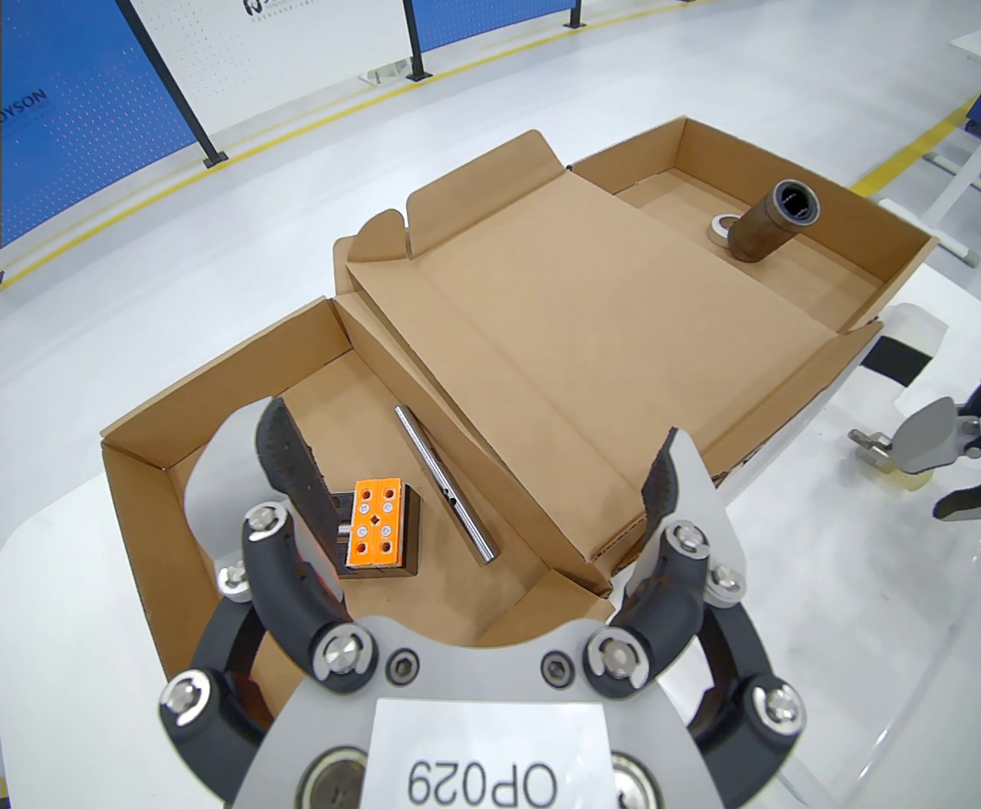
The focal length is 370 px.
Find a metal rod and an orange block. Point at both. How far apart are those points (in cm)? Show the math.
Metal rod: at (485, 551), depth ≈ 25.9 cm
Orange block: at (376, 540), depth ≈ 23.2 cm
Difference across the image ≈ 7.2 cm
Depth difference = 25.9 - 23.2 = 2.7 cm
Total distance = √(difference across the image² + depth difference²) = √(7.2² + 2.7²) = 7.7 cm
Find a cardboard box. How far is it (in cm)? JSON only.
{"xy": [573, 312], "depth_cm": 30.4}
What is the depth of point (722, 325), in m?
0.280
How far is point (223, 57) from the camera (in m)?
1.899
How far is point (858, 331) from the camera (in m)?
0.237
